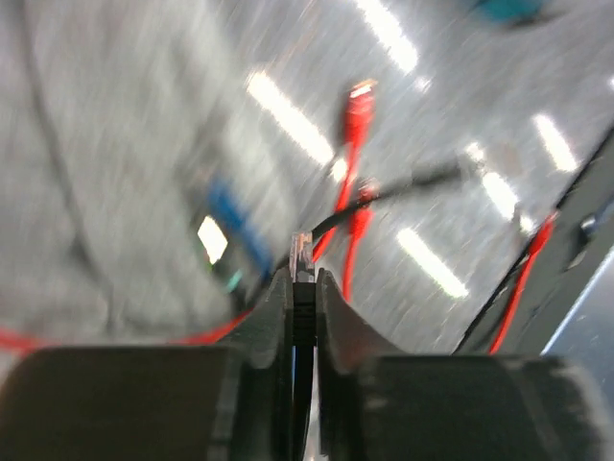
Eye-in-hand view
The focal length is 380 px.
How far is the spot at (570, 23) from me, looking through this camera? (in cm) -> 33.8
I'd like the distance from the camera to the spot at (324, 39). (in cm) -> 24.4
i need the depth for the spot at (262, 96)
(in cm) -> 23.4
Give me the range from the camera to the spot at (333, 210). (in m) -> 0.273
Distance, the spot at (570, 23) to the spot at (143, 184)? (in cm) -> 39.0
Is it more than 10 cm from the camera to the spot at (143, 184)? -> yes
